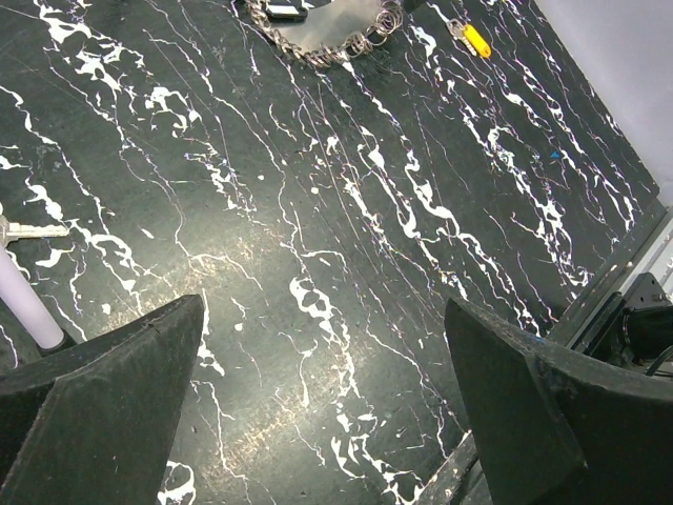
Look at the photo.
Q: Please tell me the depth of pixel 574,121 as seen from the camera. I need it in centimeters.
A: 56.3
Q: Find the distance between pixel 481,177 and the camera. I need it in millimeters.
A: 457
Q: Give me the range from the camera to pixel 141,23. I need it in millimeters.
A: 341
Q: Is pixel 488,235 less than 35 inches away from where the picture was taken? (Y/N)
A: Y
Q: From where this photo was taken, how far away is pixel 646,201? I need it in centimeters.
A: 58.6
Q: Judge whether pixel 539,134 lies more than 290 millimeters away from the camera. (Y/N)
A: Y
